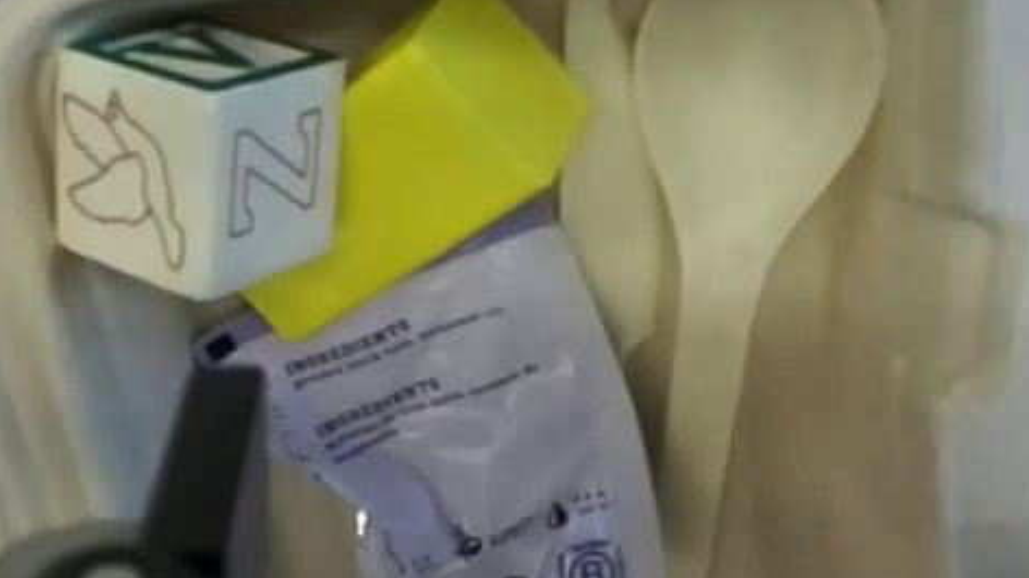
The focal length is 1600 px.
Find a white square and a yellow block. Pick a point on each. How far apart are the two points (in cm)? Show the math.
White square: at (199, 166), depth ≈ 21.6 cm
Yellow block: at (441, 153), depth ≈ 23.3 cm
Gap in the image plane ≈ 3.3 cm
Depth gap = 23.3 - 21.6 = 1.7 cm
Total distance = √(gap in the image plane² + depth gap²) = √(3.3² + 1.7²) = 3.7 cm
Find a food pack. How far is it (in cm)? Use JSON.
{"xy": [833, 452], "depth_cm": 27.5}
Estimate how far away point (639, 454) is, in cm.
26.9
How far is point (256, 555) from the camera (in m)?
0.15
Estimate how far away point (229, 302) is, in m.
0.26
